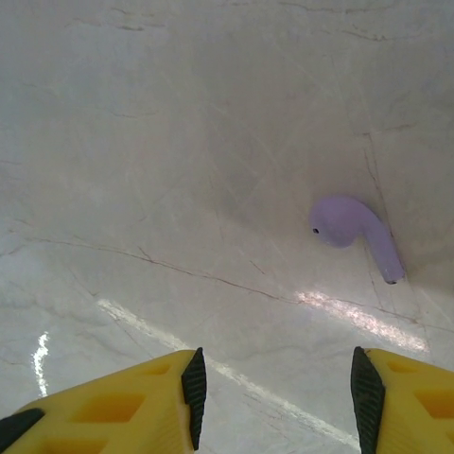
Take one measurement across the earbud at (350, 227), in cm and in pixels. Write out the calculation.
Real span ≈ 2.9 cm
Opposite edges: (315, 204), (399, 259)
Span in pixels = √((399 - 315)² + (259 - 204)²) = 100 px
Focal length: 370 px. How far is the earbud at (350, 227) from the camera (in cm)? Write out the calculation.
Depth = focal length × real span / span in pixels = 370 × 2.9 / 100 = 10.7 cm
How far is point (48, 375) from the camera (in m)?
0.193
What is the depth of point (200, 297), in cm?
14.0
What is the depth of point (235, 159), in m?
0.118
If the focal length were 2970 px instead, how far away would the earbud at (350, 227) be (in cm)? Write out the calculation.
Depth = focal length × real span / span in pixels = 2970 × 2.9 / 100 = 86.1 cm
